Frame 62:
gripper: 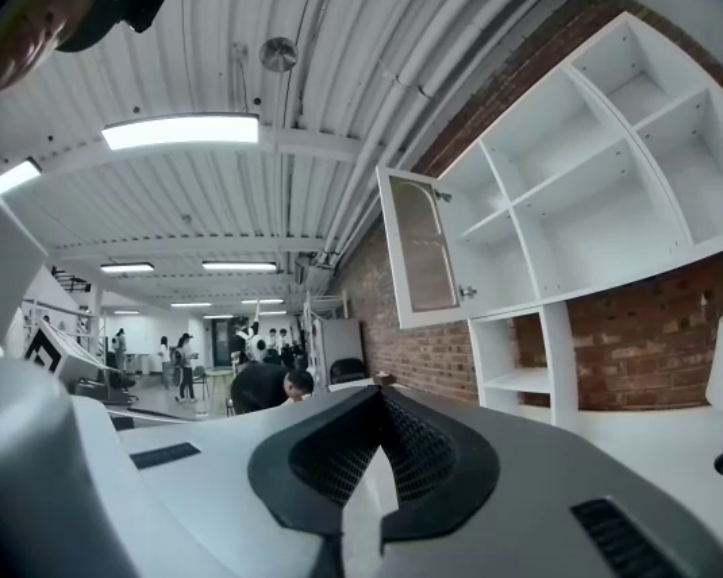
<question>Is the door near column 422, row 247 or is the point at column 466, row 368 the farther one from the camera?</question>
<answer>The point at column 466, row 368.</answer>
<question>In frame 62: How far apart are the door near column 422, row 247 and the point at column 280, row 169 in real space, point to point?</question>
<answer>1.878 metres.</answer>
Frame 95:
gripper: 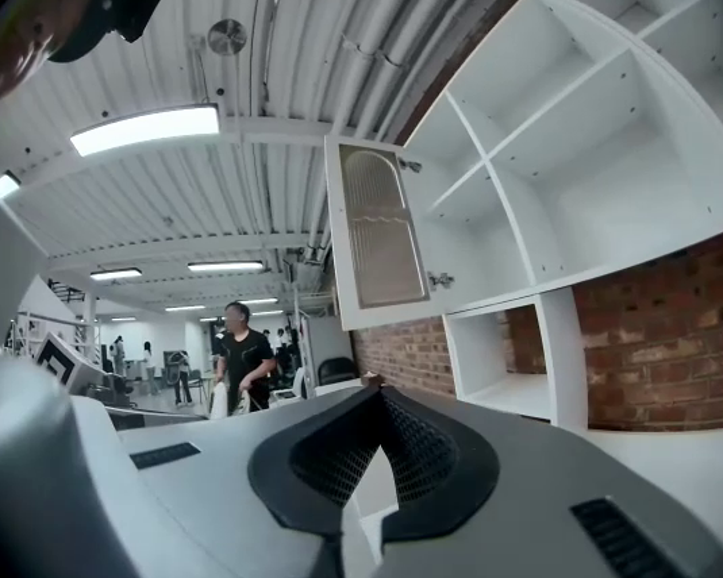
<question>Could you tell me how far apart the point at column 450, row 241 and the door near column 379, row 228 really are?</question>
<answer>0.254 metres.</answer>
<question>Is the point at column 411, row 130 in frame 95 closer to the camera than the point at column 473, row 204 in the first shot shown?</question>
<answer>No.</answer>
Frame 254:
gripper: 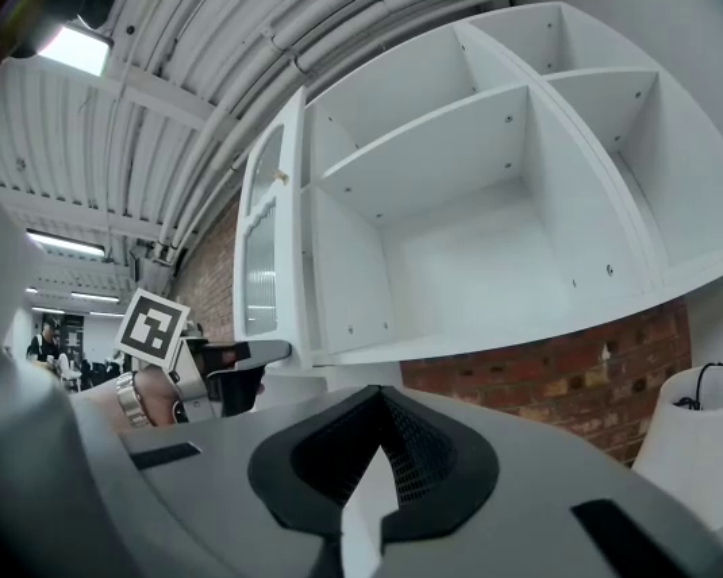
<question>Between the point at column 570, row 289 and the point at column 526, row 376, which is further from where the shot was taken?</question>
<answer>The point at column 526, row 376.</answer>
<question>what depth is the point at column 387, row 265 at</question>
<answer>0.520 metres.</answer>
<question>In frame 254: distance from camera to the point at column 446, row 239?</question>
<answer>0.437 metres.</answer>
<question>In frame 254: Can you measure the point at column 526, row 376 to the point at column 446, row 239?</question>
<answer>0.371 metres.</answer>
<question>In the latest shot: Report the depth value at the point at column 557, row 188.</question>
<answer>0.209 metres.</answer>
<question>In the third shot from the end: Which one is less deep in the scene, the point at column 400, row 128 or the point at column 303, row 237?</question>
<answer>The point at column 400, row 128.</answer>
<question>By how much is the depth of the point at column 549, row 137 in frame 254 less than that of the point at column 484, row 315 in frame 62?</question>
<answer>0.457 metres.</answer>
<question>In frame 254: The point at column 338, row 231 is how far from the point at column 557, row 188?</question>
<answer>0.389 metres.</answer>
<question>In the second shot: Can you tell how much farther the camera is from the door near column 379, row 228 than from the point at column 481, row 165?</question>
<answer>0.184 metres.</answer>
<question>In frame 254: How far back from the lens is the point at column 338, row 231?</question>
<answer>0.387 metres.</answer>
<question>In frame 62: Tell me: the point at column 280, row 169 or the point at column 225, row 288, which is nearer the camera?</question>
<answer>The point at column 280, row 169.</answer>
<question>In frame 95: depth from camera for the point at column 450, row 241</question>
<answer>0.624 metres.</answer>
